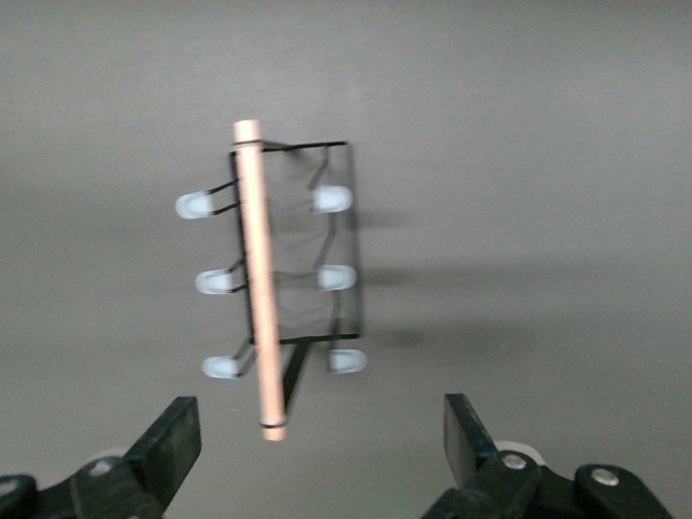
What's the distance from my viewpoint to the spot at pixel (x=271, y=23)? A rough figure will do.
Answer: 434 millimeters
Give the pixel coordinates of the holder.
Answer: (x=258, y=281)
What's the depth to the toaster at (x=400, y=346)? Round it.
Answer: toaster not visible
